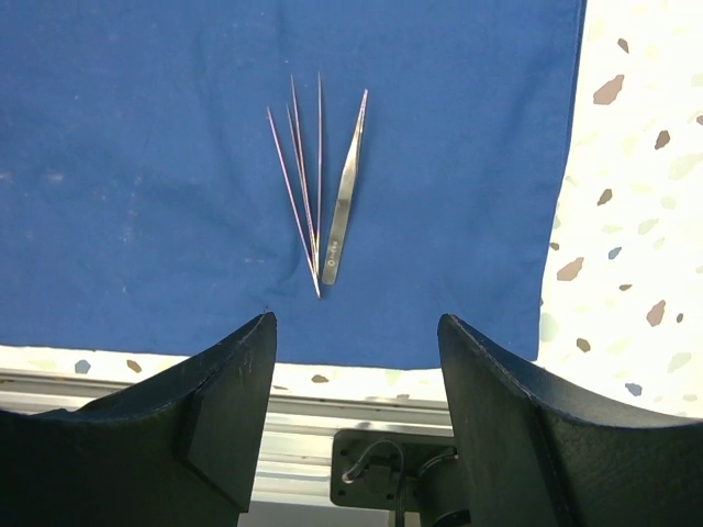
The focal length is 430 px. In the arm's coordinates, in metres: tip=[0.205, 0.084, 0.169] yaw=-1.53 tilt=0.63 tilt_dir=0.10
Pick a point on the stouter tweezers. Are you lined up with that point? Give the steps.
Stouter tweezers: pixel (341, 220)
Spot straight below the gripper: (368, 241)
Offset right in the image ≈ -0.018 m
Offset up in the image ≈ 0.016 m
Image right, in the arm's axes = (cos(yaw), sin(yaw)) = (cos(-1.53), sin(-1.53)) = (0.041, -0.999)
Image up, in the arm's axes = (-sin(yaw), cos(yaw)) = (0.999, 0.041)
Move = offset right × image right + offset up × image up = -0.018 × (0.041, -0.999) + 0.016 × (0.999, 0.041) = (0.015, 0.019) m
Goal = tip + move = (0.205, 0.084) + (0.015, 0.019) = (0.220, 0.103) m
Length of the move = √(0.015² + 0.019²) = 0.024 m
Lined up (within 0.02 m)? 0.024 ≥ 0.02, so no
